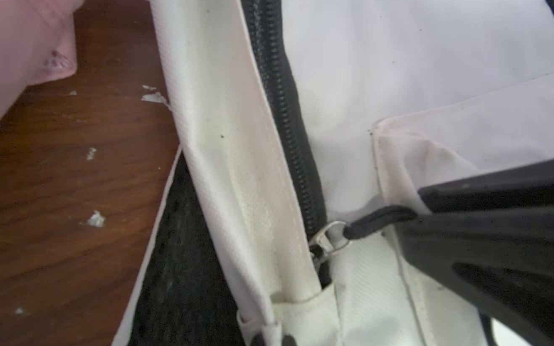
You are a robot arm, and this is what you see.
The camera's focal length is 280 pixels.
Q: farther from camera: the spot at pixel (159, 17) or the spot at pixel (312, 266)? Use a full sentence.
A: Of the spot at pixel (159, 17) and the spot at pixel (312, 266), the more remote from the camera is the spot at pixel (312, 266).
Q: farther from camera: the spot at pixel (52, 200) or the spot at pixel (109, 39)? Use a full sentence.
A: Of the spot at pixel (52, 200) and the spot at pixel (109, 39), the more remote from the camera is the spot at pixel (109, 39).
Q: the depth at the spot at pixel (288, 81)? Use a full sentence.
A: In camera coordinates, the spot at pixel (288, 81) has a depth of 4 in.
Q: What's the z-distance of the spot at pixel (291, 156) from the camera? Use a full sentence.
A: As far as I can tell, the spot at pixel (291, 156) is 4 in from the camera.
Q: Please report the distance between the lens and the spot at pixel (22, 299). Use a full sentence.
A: The range from the camera to the spot at pixel (22, 299) is 3 in.
